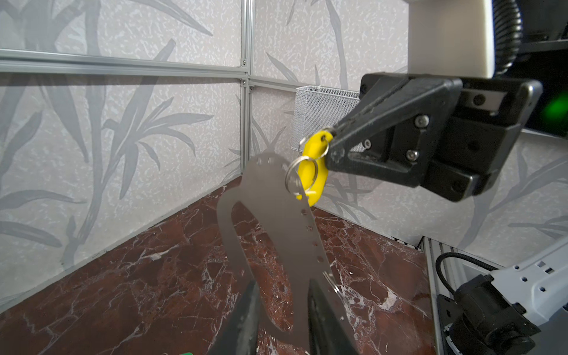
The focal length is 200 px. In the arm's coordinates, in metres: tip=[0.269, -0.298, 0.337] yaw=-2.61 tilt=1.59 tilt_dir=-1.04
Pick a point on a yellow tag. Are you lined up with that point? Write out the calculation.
Yellow tag: pixel (315, 172)
Going straight down, the gripper lands: below the picture
Gap right in the picture ~ 0.017 m
Gap up in the picture ~ 0.048 m
Picture right, in the arm's axes = (cos(yaw), sin(yaw)) = (cos(-2.61), sin(-2.61)) = (-0.862, -0.507)
Picture up, in the arm's axes = (-sin(yaw), cos(yaw)) = (0.507, -0.862)
Move = gap right * picture right + gap up * picture up = 0.017 * (-0.862, -0.507) + 0.048 * (0.507, -0.862) = (0.010, -0.050) m
Goal = tip + move = (0.269, -0.298) + (0.010, -0.050) = (0.279, -0.348) m
Distance to move = sqrt(0.010**2 + (-0.050)**2) = 0.051 m
Lined up (within 0.02 m)? 0.051 >= 0.02, so no
